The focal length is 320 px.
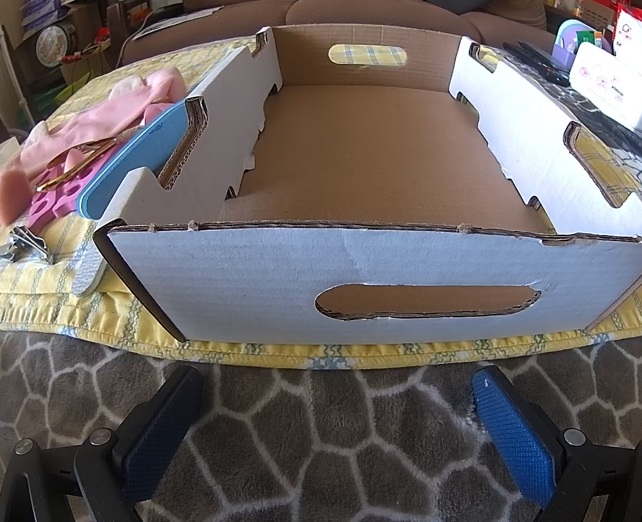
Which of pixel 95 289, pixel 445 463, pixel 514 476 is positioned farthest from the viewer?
pixel 95 289

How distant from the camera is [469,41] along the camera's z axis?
0.656 feet

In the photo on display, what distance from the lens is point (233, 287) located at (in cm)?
8.1

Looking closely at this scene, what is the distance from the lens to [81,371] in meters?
0.107

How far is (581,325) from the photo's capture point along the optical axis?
10.2 cm

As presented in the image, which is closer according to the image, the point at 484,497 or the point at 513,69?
the point at 484,497

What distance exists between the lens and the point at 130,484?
5.4 centimetres

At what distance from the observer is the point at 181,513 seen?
2.96 inches

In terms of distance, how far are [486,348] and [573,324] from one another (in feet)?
0.138

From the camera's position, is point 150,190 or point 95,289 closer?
point 150,190

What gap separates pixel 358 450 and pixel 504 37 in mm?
1232

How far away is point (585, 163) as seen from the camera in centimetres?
10.5

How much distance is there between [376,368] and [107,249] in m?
0.093

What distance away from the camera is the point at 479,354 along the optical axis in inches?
4.18

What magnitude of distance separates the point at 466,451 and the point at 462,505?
19 millimetres

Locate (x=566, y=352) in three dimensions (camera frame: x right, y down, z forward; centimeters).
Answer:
(10.3, 3.7, 10.3)

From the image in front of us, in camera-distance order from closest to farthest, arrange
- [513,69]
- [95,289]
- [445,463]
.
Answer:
1. [445,463]
2. [95,289]
3. [513,69]

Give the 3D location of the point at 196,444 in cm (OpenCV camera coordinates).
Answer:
(-4.3, 6.2, 9.2)

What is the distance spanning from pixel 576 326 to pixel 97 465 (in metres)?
0.173

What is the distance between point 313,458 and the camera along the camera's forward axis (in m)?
0.089

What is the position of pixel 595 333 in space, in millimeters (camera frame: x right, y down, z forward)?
(125, 31, 104)

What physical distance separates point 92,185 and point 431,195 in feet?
0.582
